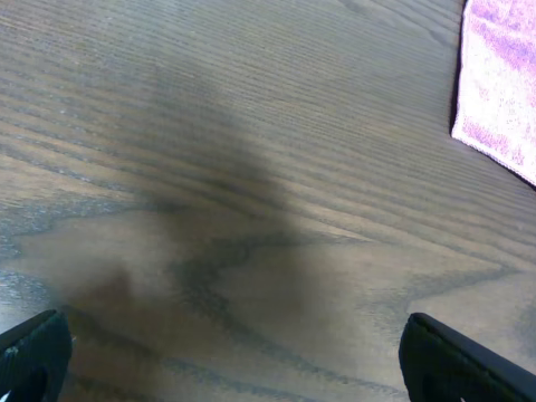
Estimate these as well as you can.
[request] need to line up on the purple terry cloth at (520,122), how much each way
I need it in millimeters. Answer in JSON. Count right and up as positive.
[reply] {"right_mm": 232, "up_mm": 3}
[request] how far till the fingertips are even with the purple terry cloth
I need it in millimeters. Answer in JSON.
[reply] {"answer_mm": 216}
